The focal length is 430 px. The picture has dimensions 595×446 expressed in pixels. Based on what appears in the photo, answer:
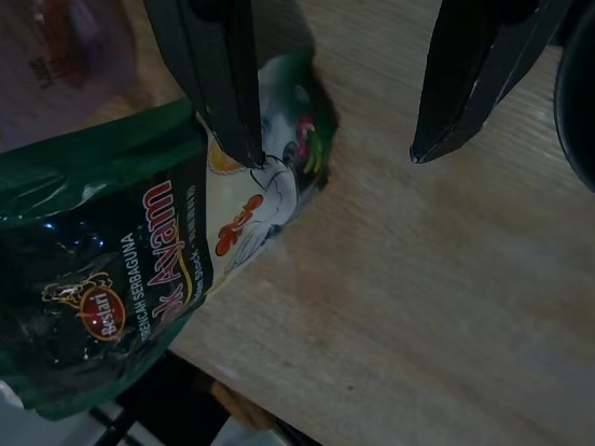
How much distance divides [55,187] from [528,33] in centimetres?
12.7

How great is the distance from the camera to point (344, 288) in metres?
0.322

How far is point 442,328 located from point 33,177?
0.266m

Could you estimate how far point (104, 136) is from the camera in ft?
0.444

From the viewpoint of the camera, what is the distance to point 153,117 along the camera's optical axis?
146 millimetres

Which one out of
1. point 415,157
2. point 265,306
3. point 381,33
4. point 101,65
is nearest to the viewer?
point 415,157

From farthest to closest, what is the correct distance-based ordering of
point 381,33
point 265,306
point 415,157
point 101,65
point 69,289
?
point 265,306
point 101,65
point 381,33
point 69,289
point 415,157

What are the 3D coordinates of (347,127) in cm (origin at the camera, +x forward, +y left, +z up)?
(24.0, -2.9, 5.4)

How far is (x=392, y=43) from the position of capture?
0.201 metres

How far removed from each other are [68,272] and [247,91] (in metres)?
0.101

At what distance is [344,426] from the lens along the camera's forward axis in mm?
458

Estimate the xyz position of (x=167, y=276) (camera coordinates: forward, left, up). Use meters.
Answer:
(0.187, 0.057, -0.024)

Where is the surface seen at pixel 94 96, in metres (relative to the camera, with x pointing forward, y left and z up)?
(0.263, 0.127, 0.079)

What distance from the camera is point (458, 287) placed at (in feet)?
0.887

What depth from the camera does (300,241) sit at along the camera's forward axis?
31.3 centimetres

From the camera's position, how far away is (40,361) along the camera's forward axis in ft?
0.532

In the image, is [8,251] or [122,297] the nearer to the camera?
[8,251]

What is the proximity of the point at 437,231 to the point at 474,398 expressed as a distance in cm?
16.3

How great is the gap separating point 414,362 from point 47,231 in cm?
28.8

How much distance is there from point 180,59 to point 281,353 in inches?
15.17

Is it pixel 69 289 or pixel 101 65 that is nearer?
pixel 69 289

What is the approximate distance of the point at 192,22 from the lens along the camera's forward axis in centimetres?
6.6

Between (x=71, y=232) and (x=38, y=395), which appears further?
(x=38, y=395)
